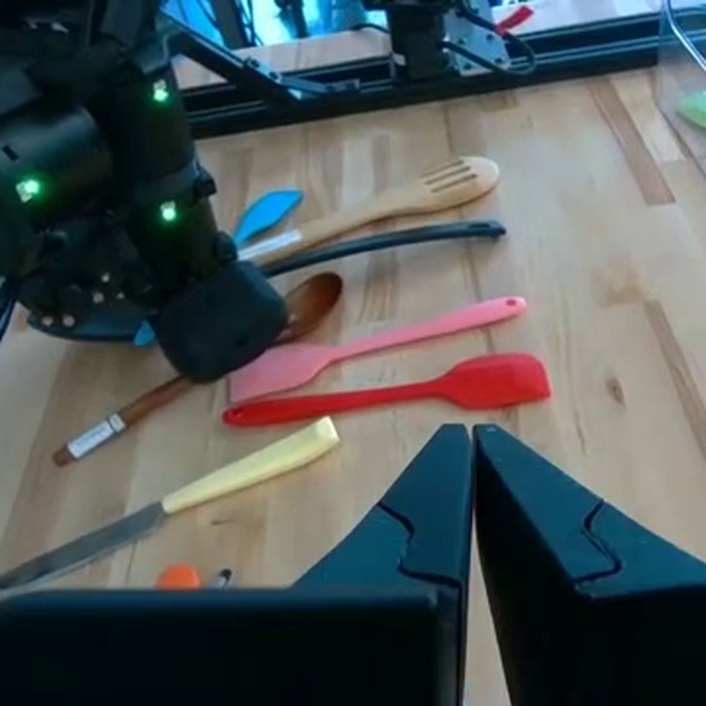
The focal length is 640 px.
Which way would you flick the red spatula at (495, 381), right or left from the camera's view, to shrink its gap to the pink spatula at (291, 363)?

left

If we cropped this photo down to only its left half, would the red spatula at (495, 381) still be in it?

no

